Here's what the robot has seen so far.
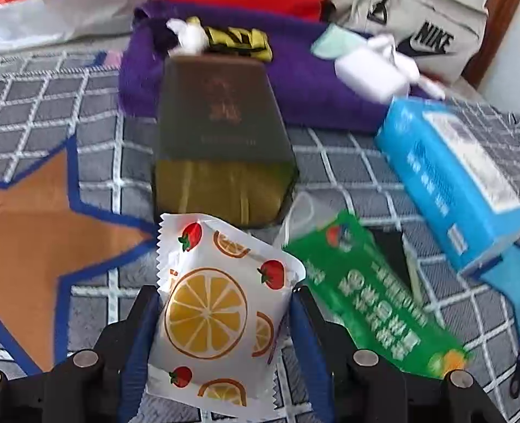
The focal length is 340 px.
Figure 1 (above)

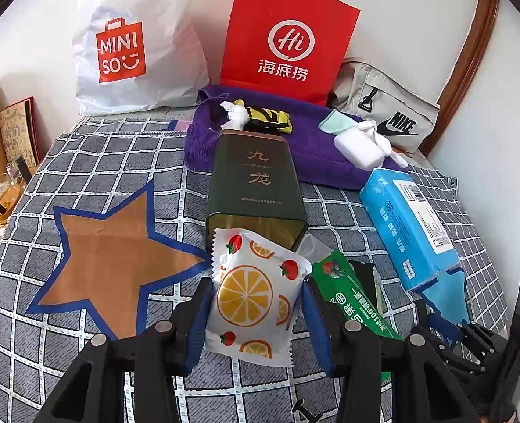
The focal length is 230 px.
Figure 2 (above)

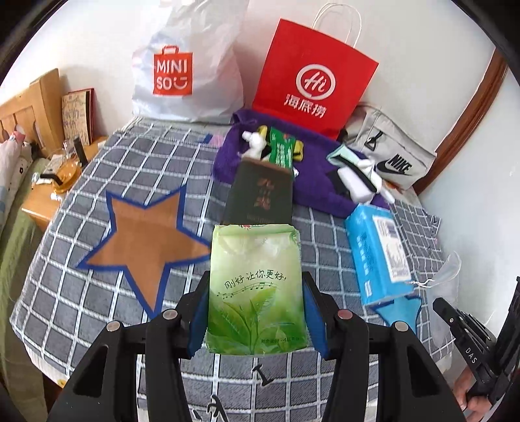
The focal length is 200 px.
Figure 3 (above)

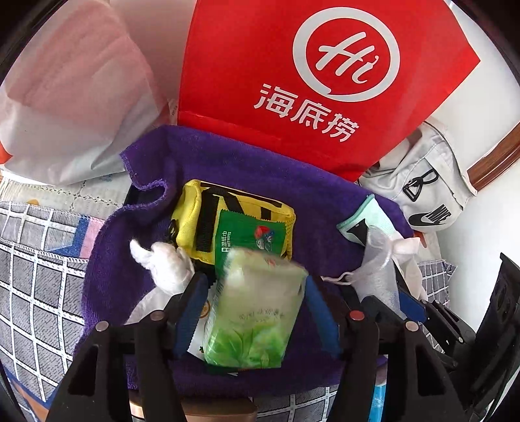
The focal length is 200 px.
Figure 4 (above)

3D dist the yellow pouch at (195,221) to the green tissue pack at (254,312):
2.8 inches
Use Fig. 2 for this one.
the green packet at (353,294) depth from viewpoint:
6.8 inches
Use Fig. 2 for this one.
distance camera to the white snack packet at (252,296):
3.8 inches
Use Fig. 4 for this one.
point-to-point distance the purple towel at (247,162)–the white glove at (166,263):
4.7 inches
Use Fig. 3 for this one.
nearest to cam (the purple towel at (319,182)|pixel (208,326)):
Pixel (208,326)
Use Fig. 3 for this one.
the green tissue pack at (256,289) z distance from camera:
3.9 inches
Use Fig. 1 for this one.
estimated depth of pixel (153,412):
5.4 inches
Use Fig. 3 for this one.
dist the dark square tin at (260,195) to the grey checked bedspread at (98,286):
9.1 inches
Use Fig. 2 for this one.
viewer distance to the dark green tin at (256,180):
7.4 inches
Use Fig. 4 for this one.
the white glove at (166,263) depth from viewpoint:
4.4 inches
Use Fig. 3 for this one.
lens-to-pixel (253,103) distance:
16.0 inches
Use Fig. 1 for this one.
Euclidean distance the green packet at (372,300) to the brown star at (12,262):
8.4 inches
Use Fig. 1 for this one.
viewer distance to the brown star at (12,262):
6.3 inches
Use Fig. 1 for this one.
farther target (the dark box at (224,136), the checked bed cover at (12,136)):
The checked bed cover
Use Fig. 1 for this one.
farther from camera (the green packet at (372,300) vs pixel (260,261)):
The green packet at (372,300)
